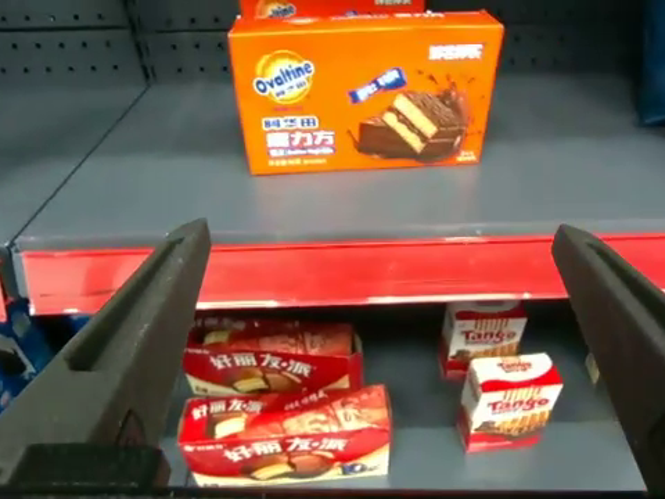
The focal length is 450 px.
Input: camera to the orange box located at [362, 90] distance pls
Give it in inches.
Output: 11.9 in
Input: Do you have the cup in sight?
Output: no
